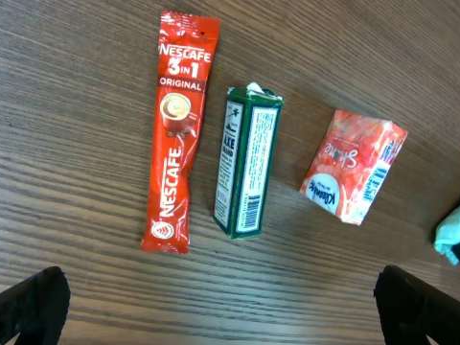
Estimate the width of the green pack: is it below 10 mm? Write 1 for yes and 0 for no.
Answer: 0
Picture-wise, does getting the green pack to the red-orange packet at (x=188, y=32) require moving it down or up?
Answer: up
